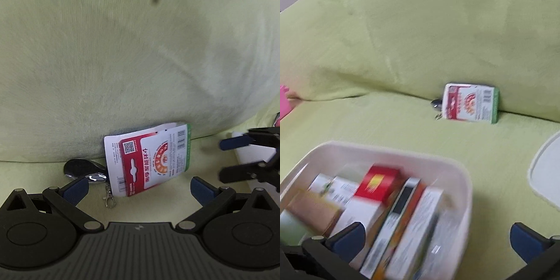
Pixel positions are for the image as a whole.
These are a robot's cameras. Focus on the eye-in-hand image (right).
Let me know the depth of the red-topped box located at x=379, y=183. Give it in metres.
around 0.266 m
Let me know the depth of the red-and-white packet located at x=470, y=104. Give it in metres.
around 0.495 m
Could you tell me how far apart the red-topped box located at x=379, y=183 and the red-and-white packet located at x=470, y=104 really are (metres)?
around 0.314 m
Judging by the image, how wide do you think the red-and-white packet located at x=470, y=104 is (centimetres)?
around 8.5 cm
